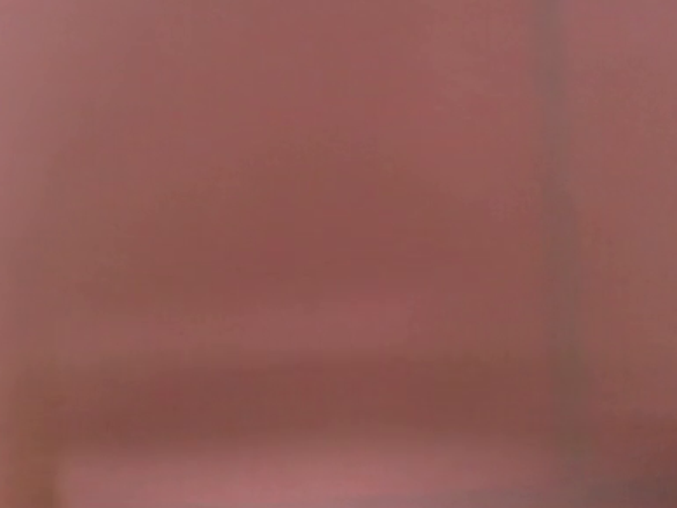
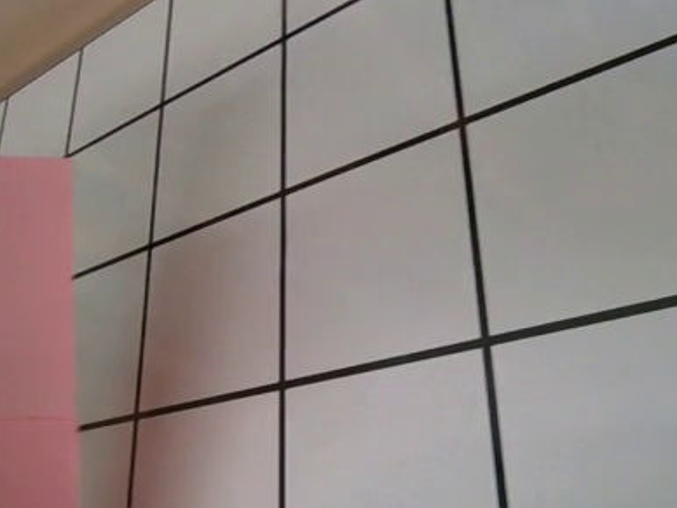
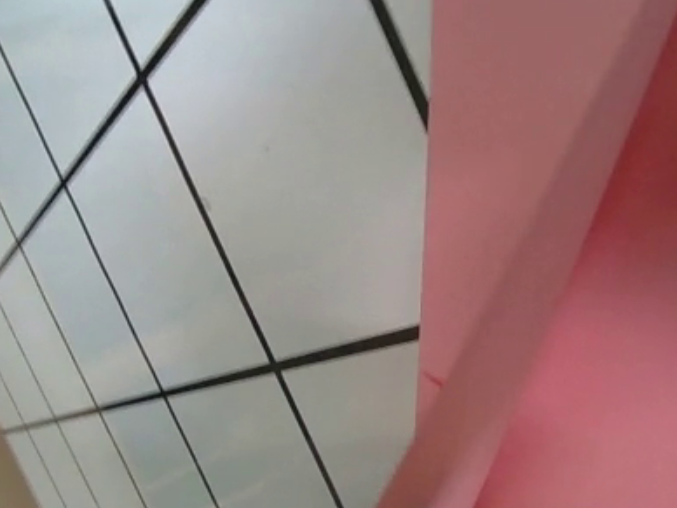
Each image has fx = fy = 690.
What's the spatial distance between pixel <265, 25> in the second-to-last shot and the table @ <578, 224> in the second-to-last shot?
0.237 meters
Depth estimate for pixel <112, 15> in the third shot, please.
Maybe 0.220 meters.
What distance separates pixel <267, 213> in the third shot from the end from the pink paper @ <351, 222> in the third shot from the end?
That's roughly 0.011 meters.
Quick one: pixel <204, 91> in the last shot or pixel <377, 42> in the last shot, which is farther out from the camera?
Pixel <204, 91> in the last shot is deeper.
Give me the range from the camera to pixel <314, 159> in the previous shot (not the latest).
Looks like 0.349 meters.
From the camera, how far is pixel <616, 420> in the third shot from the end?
About 0.094 meters from the camera.
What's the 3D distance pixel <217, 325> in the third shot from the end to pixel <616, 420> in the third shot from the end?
Straight line: 0.057 meters.
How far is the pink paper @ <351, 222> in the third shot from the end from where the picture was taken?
About 0.094 meters from the camera.
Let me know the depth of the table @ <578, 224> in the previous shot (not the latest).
Its depth is about 0.256 meters.
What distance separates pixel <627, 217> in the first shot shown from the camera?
I'd say 0.090 meters.
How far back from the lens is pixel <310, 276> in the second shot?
Close to 0.324 meters.
